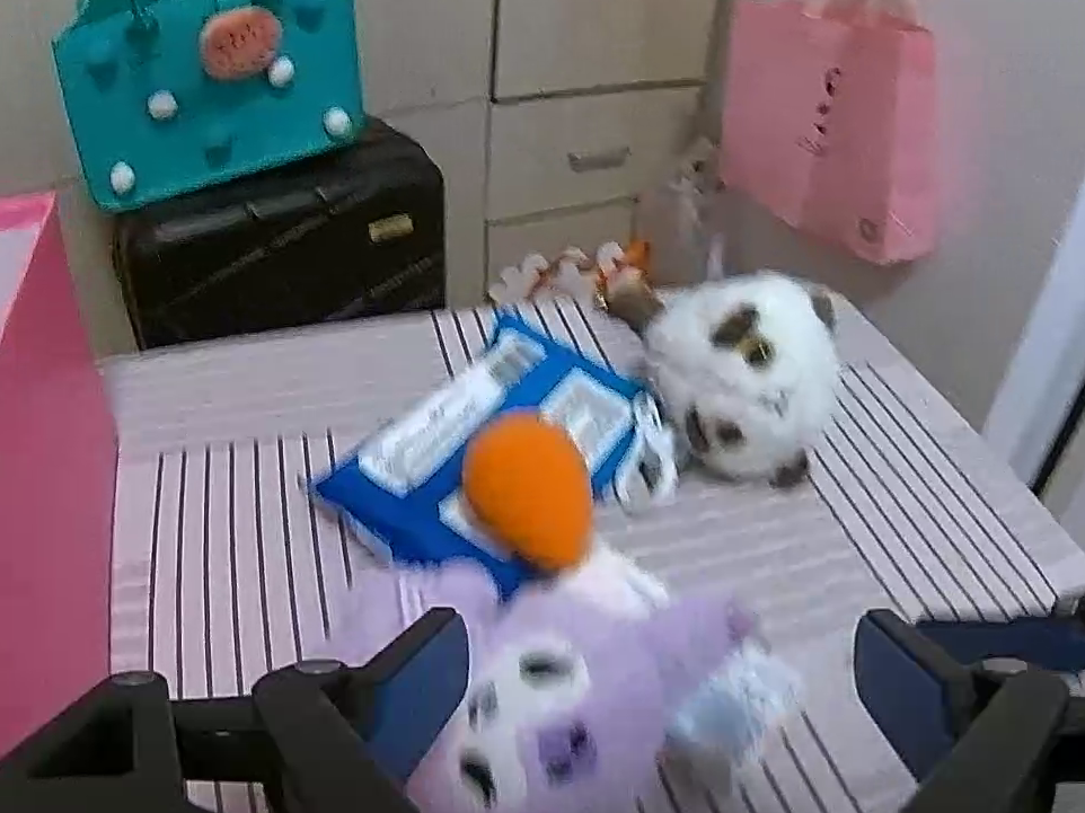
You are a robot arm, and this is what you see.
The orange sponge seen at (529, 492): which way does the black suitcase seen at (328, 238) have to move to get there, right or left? right
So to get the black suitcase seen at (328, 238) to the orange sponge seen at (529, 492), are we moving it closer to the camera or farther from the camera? closer
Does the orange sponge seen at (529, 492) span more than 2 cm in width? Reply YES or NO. YES
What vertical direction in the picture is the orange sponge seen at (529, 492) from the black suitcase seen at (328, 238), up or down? down
